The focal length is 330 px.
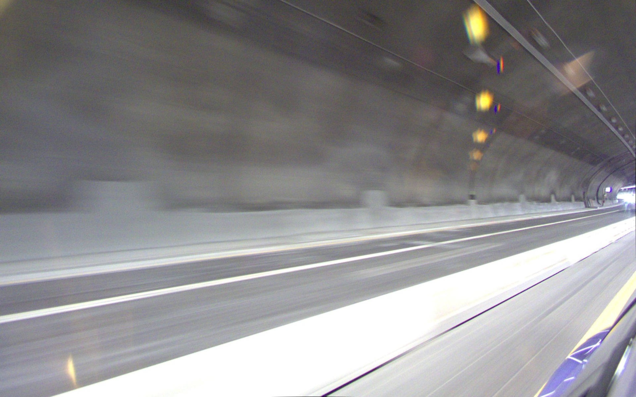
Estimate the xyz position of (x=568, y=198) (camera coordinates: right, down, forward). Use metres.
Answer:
(29.17, 0.38, 37.63)

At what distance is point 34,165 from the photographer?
713cm

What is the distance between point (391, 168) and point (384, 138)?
1588mm

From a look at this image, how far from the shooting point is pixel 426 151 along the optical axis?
16614 millimetres

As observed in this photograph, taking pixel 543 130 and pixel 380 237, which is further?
pixel 543 130

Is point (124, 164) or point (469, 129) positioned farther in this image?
point (469, 129)

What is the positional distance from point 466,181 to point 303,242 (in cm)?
1444

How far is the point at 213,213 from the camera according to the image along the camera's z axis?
9.60m

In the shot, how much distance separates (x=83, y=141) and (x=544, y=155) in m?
31.5

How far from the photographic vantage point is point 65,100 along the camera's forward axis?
23.6 feet

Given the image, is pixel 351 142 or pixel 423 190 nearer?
pixel 351 142

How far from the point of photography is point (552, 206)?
106 feet

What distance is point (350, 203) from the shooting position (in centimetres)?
1348

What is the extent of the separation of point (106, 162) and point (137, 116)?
1.29 m

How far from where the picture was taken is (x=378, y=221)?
46.9ft

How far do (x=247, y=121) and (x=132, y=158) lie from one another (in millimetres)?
3347

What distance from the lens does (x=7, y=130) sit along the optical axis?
6755mm

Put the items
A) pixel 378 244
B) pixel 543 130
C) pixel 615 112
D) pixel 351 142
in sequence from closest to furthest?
pixel 378 244
pixel 351 142
pixel 543 130
pixel 615 112

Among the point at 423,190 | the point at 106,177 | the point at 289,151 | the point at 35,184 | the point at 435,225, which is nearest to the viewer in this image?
the point at 35,184

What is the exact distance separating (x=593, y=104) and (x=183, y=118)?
84.1ft

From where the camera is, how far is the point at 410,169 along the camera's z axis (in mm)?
16144

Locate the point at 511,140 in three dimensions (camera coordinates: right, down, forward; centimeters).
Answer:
(1300, -345, 2160)

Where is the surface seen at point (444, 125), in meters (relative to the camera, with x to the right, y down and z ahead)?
(6.43, -3.27, 16.14)
